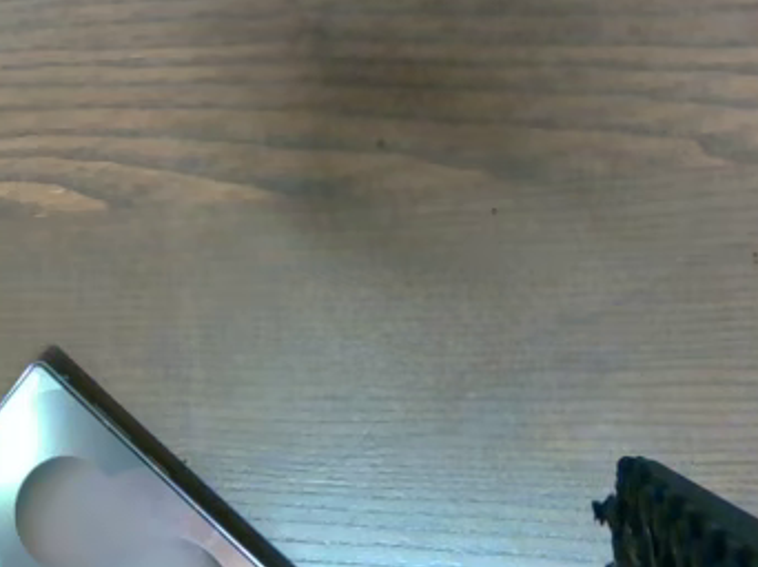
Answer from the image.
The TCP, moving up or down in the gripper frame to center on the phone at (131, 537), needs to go 15 cm down.
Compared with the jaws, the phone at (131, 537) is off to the left.
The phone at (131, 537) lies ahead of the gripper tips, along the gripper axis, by 13 cm.
